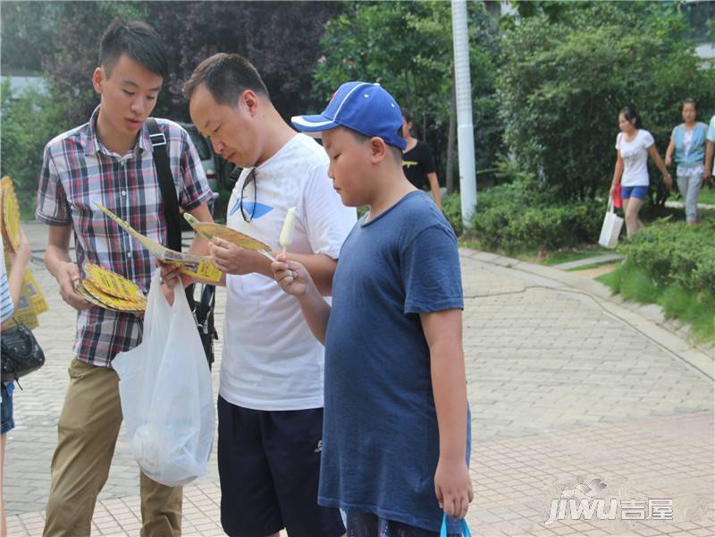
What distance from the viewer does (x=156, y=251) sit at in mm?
2938

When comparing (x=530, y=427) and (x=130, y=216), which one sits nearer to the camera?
(x=130, y=216)

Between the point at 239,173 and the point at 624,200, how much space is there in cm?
854

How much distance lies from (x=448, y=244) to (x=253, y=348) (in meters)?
0.95

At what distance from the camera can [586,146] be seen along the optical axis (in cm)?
1230

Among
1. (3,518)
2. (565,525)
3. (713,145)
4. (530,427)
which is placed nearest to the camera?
(3,518)

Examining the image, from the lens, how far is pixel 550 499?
4.46 meters

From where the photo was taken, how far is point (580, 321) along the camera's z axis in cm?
828

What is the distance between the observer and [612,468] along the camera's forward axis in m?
4.80

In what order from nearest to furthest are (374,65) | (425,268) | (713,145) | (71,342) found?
(425,268) < (71,342) < (713,145) < (374,65)

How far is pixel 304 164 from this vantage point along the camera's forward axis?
3.04m

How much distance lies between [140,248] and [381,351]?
1356 millimetres

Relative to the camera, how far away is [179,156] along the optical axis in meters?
3.59

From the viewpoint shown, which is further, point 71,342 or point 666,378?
point 71,342

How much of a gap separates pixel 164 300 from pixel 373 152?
1051mm

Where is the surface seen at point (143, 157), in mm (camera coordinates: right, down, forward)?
(-800, -416, 3500)

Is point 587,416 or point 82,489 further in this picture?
point 587,416

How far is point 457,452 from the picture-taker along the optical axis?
234cm

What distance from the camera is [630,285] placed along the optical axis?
28.7 feet

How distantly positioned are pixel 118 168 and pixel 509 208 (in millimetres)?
9188

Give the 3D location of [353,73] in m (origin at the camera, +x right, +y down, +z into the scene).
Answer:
(-0.08, -3.73, 17.95)

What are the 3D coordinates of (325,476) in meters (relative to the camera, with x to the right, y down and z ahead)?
(-0.09, 0.58, 2.62)

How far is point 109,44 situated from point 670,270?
5915 millimetres
